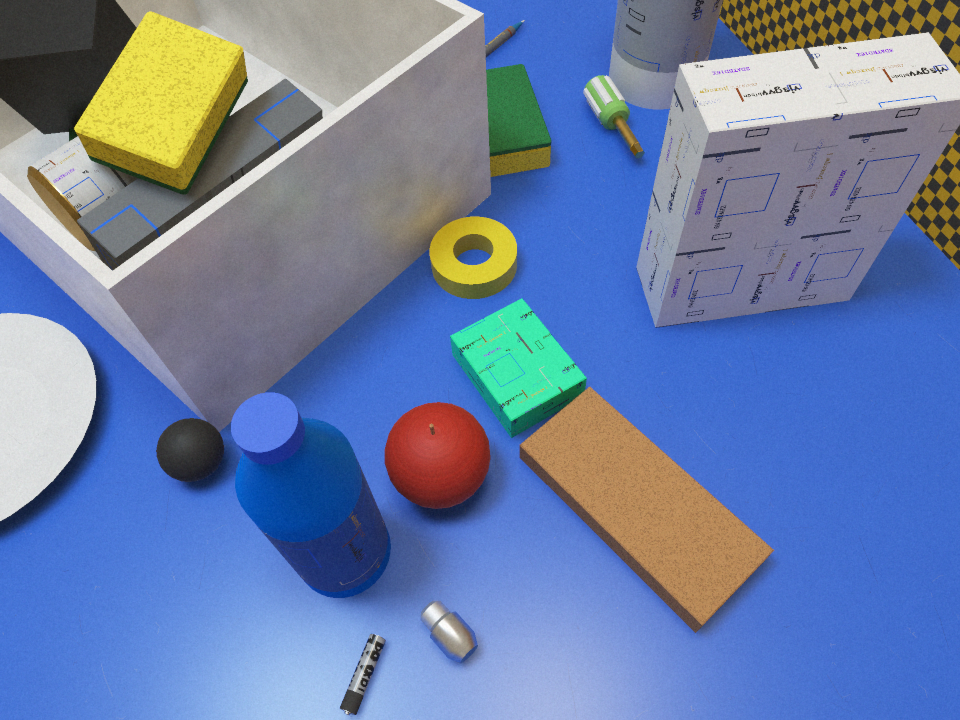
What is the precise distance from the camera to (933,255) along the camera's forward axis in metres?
0.598

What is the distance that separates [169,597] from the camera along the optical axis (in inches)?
18.90

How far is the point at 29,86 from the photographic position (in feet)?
1.969

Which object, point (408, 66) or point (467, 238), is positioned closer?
point (408, 66)

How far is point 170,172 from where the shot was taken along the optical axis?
507 millimetres

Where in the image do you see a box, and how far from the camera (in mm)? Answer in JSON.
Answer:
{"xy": [645, 507], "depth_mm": 476}

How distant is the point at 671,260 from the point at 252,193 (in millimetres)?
272

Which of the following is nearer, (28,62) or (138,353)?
(138,353)

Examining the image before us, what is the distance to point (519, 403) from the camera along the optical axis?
51.2cm

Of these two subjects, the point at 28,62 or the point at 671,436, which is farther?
the point at 28,62

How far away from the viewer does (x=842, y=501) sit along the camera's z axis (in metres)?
0.495

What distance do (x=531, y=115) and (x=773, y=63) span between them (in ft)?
0.842

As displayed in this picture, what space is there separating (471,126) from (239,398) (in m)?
0.264

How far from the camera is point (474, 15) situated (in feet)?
1.667

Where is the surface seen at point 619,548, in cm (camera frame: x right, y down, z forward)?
(8.7, 11.7, 47.1)

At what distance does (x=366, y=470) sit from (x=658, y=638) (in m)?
0.217

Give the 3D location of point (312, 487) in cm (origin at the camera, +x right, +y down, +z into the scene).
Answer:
(-8.0, 6.1, 36.0)

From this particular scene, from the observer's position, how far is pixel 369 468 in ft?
1.711
